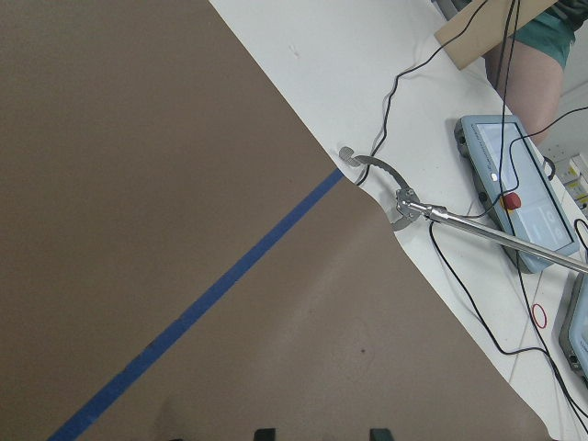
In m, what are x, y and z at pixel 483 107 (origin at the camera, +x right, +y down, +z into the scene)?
(0.389, -0.238, 0.878)

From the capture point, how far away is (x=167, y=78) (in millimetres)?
336

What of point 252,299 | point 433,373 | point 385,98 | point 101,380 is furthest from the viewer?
point 385,98

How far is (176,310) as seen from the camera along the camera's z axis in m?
0.278

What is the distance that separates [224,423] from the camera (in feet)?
0.885

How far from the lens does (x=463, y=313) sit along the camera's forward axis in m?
0.609

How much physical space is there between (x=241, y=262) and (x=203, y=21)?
221mm

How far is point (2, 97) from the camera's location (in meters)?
0.263

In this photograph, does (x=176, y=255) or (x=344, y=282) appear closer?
(x=176, y=255)

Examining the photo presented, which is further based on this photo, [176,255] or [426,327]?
[426,327]

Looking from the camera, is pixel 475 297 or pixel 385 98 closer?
pixel 475 297

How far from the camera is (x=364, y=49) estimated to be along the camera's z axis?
0.701m

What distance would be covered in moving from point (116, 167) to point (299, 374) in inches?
7.65

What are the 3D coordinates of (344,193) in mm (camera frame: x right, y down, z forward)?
(47, -28, 401)

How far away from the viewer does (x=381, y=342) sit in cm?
36.6

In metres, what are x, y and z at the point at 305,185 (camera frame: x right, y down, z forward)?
(0.010, -0.033, 0.379)

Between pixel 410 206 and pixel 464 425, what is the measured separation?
0.939 ft

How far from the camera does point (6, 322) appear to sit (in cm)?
22.5

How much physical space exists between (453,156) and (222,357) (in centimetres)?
59.6

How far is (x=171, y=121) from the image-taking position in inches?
12.77

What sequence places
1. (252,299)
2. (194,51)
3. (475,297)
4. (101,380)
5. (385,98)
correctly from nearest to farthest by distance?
(101,380)
(252,299)
(194,51)
(475,297)
(385,98)

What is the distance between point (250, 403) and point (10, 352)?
14.4 cm

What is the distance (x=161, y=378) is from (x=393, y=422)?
19.4 centimetres
